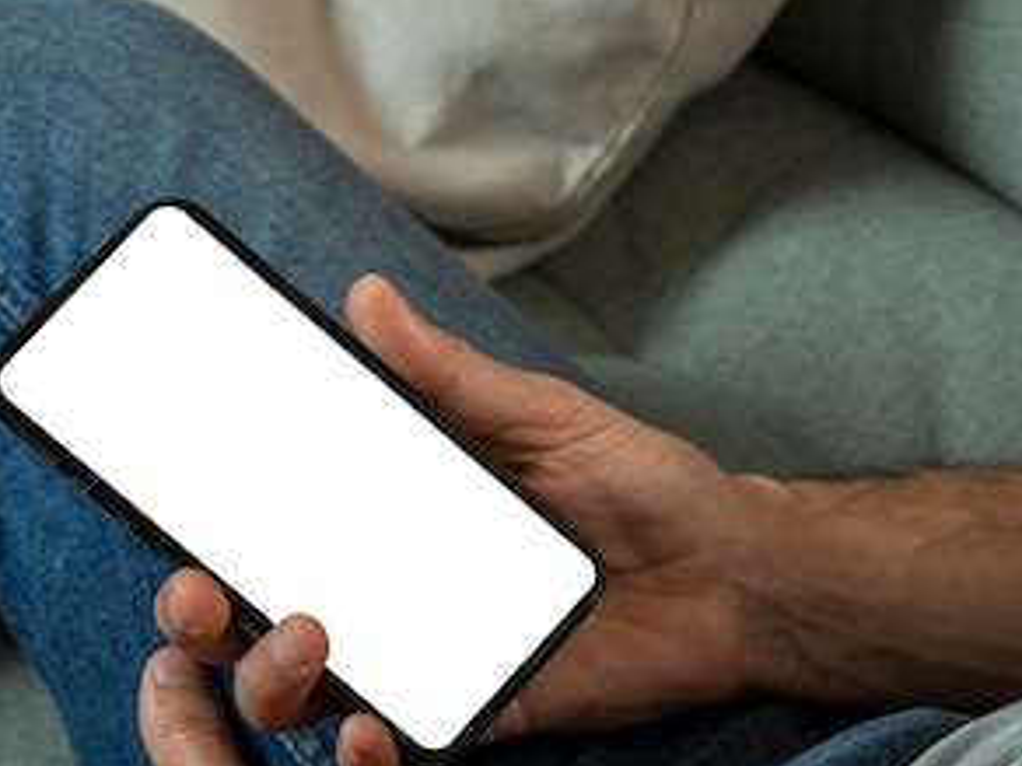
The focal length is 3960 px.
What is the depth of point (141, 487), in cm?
93.4
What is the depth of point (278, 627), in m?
0.912
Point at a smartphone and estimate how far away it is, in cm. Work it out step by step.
Location: (295, 473)
Edges: (64, 292), (533, 669)
Size in pixels = √((533 − 64)² + (669 − 292)²) = 602 px
True size ≈ 14.2 cm
Distance from the camera = focal length × true size / size in pixels = 3960 × 14.2 / 602 = 93.4 cm
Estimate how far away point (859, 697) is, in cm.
99.0
